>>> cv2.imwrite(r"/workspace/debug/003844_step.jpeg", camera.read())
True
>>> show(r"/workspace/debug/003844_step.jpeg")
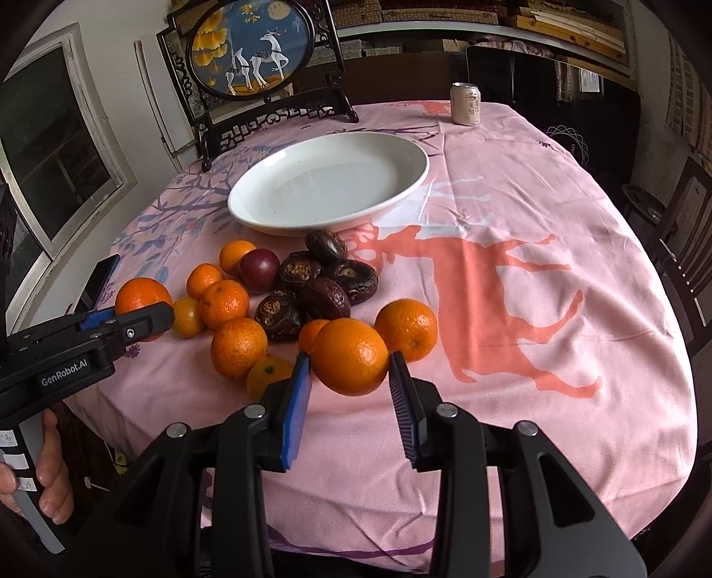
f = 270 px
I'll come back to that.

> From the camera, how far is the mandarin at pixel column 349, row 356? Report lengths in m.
Roughly 0.109 m.
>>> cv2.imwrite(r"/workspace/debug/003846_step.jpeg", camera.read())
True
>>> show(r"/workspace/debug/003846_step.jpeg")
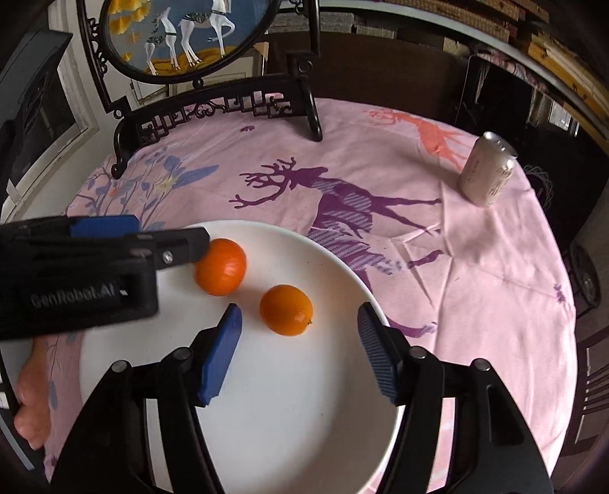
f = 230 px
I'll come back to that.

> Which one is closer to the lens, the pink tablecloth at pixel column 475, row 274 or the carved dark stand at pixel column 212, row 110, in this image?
I'd say the pink tablecloth.
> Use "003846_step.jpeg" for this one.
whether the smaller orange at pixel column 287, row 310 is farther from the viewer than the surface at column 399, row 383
yep
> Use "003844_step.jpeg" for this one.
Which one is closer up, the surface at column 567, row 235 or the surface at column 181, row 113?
Closer: the surface at column 567, row 235
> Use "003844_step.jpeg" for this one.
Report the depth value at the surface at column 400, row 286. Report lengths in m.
The camera is 0.218 m from the surface at column 400, row 286.
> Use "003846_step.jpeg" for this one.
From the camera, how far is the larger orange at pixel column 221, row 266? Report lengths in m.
The larger orange at pixel column 221, row 266 sits about 0.156 m away.
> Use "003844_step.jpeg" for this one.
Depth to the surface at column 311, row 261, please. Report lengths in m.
Roughly 0.228 m.
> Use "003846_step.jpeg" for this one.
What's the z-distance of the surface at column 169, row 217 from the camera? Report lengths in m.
It's 0.246 m away.
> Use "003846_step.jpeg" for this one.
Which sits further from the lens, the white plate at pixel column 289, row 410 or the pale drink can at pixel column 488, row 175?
The pale drink can is further away.
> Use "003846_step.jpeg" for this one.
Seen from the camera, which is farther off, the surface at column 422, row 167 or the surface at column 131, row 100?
The surface at column 131, row 100, I'd say.
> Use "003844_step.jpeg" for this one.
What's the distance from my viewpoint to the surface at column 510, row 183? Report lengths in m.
Roughly 0.286 m from the viewpoint.
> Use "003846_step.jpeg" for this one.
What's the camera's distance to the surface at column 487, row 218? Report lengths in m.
The surface at column 487, row 218 sits about 0.229 m away.
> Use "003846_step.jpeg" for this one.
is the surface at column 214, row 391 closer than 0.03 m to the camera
nope
